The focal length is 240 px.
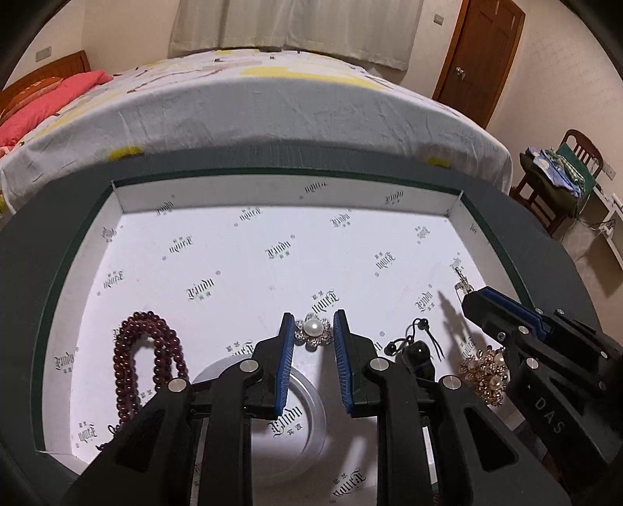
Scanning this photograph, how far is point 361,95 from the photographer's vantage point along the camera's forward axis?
0.991ft

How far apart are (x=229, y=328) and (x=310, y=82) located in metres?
0.34

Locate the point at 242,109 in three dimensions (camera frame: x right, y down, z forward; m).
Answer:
(-0.105, -0.221, 0.288)

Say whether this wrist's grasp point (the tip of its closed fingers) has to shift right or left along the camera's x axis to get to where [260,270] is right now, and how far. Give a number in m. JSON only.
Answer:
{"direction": "left", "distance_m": 0.034}

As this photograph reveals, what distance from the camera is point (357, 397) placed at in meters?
0.06

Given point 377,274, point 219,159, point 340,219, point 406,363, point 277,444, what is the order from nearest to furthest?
point 277,444, point 406,363, point 377,274, point 340,219, point 219,159

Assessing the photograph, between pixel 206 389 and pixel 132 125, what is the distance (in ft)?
1.34

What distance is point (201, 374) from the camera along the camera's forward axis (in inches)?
4.02

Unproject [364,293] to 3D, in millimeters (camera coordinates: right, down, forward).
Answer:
(32, 21, 152)

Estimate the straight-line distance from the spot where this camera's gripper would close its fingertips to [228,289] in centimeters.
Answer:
5.6

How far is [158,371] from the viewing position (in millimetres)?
90

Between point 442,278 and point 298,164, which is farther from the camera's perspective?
point 298,164

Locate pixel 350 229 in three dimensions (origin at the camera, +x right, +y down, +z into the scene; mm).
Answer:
(28, -24, 186)

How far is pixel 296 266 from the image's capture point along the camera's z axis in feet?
0.52

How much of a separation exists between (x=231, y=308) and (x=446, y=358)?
0.453 feet

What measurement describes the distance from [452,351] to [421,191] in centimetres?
14.1

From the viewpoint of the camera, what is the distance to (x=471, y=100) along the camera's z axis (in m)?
1.46

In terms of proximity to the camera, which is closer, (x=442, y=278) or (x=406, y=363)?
(x=406, y=363)

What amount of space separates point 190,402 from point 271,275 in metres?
0.10

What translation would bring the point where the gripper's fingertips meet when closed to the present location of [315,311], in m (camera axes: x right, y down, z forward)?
(0.001, -0.005, 0.008)

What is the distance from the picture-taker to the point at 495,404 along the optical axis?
0.10 metres

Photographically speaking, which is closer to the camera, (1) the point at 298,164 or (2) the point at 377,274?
(2) the point at 377,274

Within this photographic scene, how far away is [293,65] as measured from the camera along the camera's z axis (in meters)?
0.45

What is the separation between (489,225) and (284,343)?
19.9 centimetres

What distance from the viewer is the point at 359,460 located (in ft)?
0.29

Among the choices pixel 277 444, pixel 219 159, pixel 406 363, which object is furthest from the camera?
pixel 219 159

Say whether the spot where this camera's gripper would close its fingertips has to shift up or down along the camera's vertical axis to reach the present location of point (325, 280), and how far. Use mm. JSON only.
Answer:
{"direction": "up", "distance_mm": 22}
